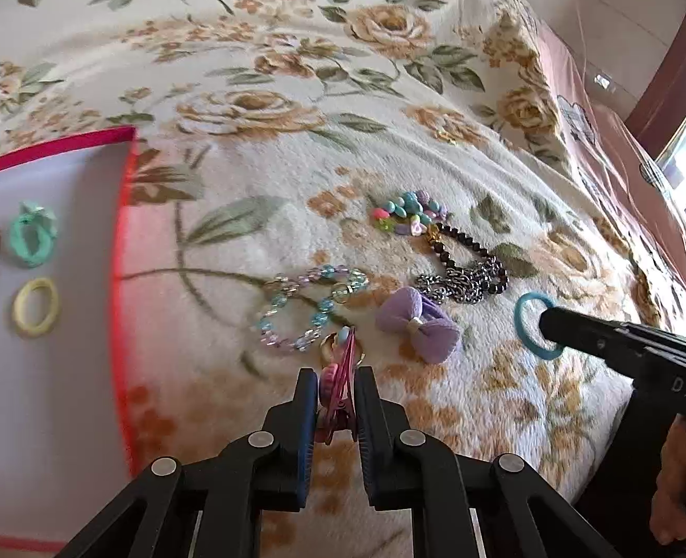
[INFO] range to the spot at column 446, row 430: 145 mm.
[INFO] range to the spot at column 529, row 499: 51 mm.
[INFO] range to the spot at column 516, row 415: 158 mm.
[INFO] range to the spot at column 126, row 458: 104 mm.
